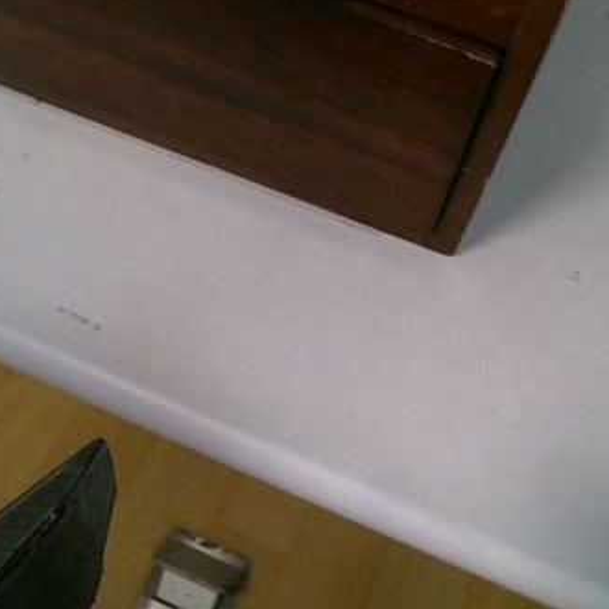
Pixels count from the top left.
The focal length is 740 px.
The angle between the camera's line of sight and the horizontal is 55 degrees.
